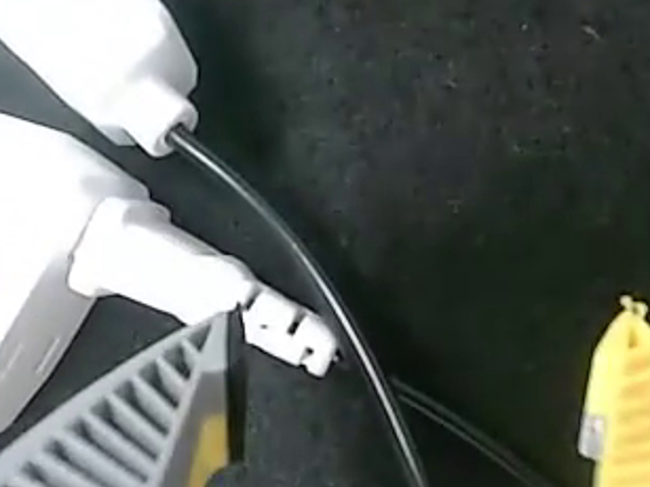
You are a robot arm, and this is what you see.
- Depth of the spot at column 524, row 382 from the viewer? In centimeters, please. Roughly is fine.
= 14
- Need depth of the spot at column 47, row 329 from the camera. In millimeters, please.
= 142
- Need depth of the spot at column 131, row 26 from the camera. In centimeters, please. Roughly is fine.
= 13
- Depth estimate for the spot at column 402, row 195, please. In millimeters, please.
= 144
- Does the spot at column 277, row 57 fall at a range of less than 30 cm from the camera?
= yep
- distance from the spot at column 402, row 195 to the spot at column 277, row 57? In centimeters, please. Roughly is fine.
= 3
